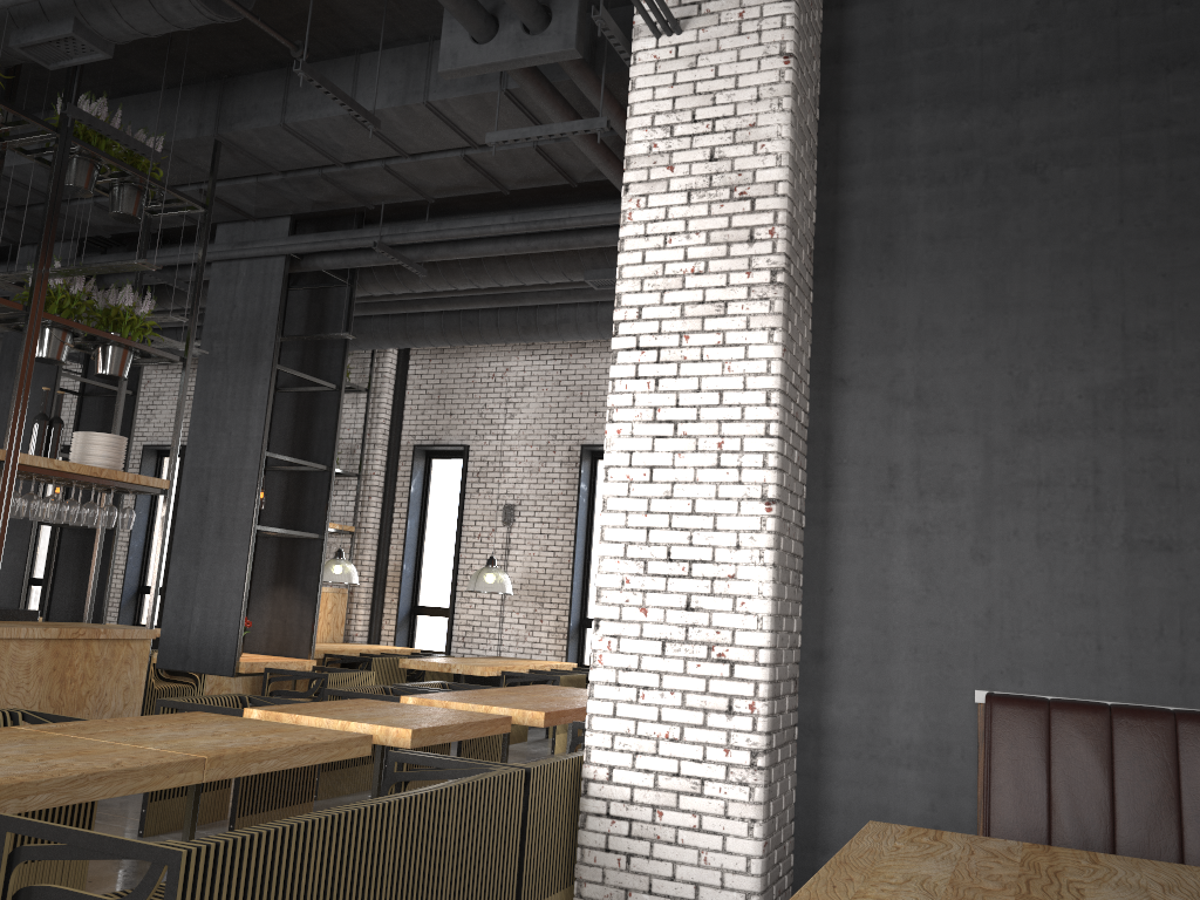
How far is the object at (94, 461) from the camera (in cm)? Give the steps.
Opposite edges: (71, 461), (124, 461)
True size ≈ 35.0 cm
Size in pixels = 124 - 71 = 53 px
Focal length ≈ 1040 px
Distance = focal length * true size / size in pixels = 1040 * 35.0 / 53 = 686.8 cm
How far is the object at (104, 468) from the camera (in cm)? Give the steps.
Opposite edges: (84, 466), (120, 467)
True size ≈ 23.5 cm
Size in pixels = sqrt((120 - 84)^2 + (467 - 466)^2) = 36 px
Distance = focal length * true size / size in pixels = 1040 * 23.5 / 36 = 678.9 cm
